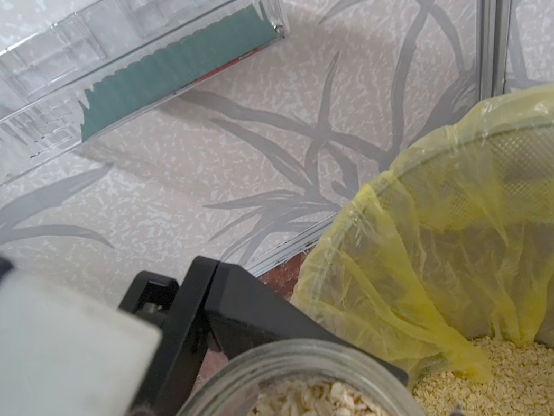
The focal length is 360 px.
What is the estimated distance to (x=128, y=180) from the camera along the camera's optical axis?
1.762 feet

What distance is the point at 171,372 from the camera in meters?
0.107

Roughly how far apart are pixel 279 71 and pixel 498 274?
36.0cm

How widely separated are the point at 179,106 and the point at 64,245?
281 millimetres

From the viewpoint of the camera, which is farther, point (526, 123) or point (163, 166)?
point (163, 166)

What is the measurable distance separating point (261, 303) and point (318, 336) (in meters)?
0.022

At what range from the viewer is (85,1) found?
403 mm

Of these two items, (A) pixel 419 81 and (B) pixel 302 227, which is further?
(B) pixel 302 227

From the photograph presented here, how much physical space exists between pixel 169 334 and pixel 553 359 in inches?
16.42

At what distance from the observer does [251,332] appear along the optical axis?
0.393 ft

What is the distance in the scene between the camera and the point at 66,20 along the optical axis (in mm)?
407

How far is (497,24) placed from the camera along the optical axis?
0.513 m

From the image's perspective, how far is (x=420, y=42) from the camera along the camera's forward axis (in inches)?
20.92

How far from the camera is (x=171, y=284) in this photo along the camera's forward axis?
0.127 metres

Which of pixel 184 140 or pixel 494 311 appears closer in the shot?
pixel 494 311

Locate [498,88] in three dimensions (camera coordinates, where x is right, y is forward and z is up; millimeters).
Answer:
(365, 577, 183)

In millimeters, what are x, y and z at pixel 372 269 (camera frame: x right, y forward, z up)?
(65, 236, -39)

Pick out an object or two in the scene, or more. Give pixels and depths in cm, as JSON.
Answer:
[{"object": "thin yellow plastic liner", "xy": [513, 245], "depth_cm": 27.7}]
